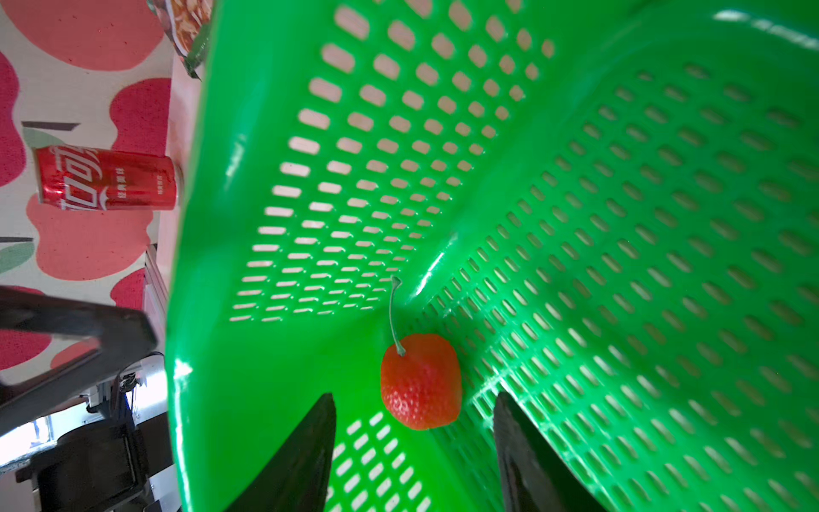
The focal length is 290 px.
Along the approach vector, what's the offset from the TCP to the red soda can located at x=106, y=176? 9.8 in
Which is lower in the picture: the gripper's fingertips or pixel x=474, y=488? pixel x=474, y=488
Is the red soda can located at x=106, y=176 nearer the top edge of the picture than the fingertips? yes
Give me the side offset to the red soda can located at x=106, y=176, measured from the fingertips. 13.1 in to the left
